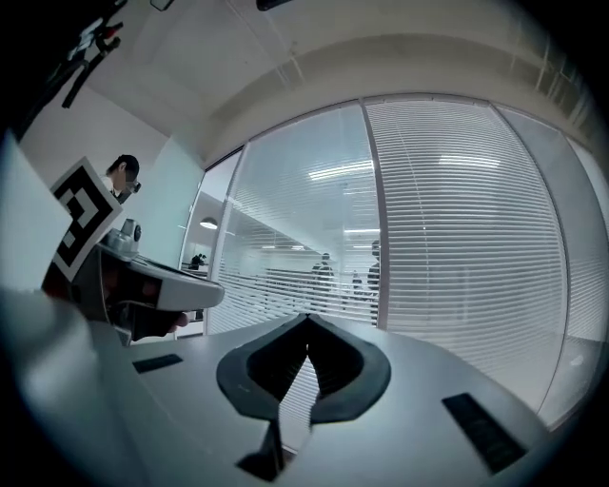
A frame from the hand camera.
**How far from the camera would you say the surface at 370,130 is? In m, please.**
Looks like 0.610 metres.

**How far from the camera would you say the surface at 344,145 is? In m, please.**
Looks like 0.661 metres.

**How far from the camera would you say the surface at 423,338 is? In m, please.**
Looks like 0.341 metres.

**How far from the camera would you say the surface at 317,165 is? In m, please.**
Looks like 0.708 metres.

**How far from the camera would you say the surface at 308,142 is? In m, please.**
Looks like 0.784 metres.

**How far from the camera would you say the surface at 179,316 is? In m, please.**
Looks like 0.112 metres.

